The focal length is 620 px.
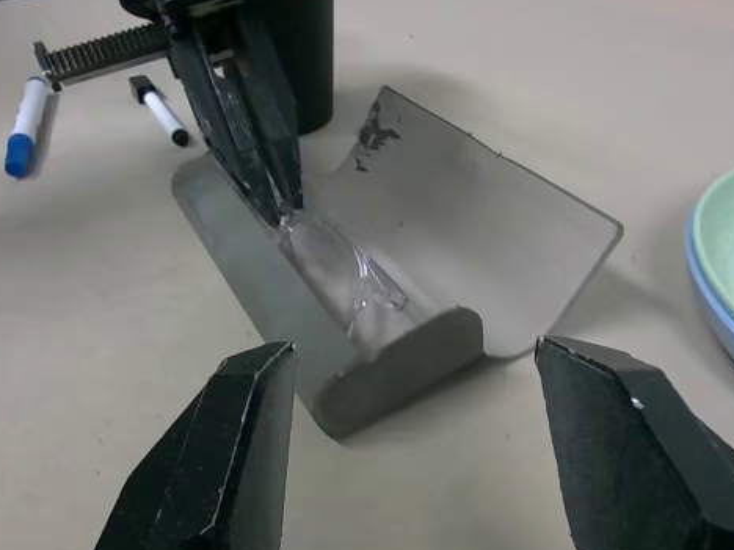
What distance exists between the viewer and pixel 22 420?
0.187m

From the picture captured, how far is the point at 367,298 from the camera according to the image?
213 mm

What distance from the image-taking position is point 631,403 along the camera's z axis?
74 mm

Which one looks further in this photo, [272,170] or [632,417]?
[272,170]

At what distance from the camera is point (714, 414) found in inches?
7.16

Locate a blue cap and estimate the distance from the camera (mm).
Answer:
[19,157], 311 mm

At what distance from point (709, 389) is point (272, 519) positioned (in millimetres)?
160

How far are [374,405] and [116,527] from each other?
0.119 meters

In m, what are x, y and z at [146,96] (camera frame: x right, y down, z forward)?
(-0.133, -0.108, 0.372)

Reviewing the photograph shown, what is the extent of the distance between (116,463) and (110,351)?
0.047 meters

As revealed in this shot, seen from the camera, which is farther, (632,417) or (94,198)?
(94,198)

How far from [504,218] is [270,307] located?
9.2 centimetres

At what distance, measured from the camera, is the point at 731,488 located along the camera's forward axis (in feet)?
0.209

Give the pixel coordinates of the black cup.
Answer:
(301,30)

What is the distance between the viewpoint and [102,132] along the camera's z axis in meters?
0.351

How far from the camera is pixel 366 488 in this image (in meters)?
0.164

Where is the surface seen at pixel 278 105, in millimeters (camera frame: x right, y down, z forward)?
(-30, -58, 212)

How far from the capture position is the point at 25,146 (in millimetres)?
319

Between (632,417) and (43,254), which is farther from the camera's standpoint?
(43,254)
